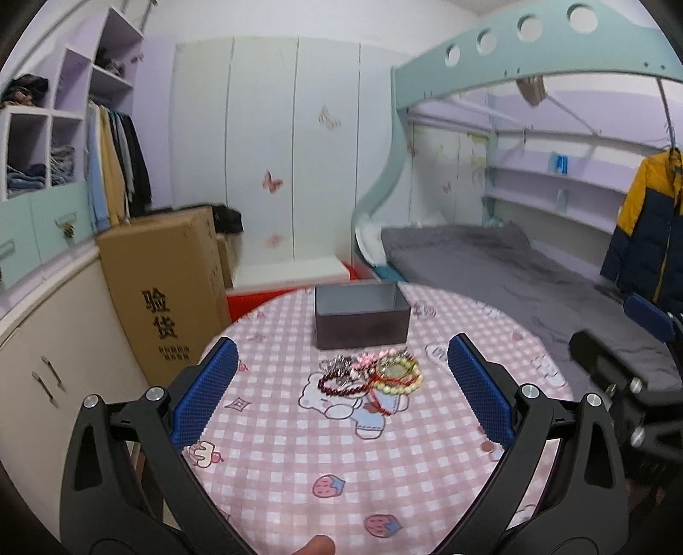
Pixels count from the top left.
**Estimate, in the real 3D scene, the distance from the open dark grey box at (361, 314) to the grey mattress at (491, 265). Measure in cm.**
around 108.6 centimeters

**How far does the camera sit from the pink checked cloth at (299, 448), in cm?**
around 22.3 centimeters

**How far apart are the tall cardboard box at (164, 290) and the pink checked cloth at (299, 448) in real space, point to point, in cm?**
around 82.5 centimeters

**Would a 20 centimeters slot accommodate the open dark grey box at (361, 314) widthwise?**
yep

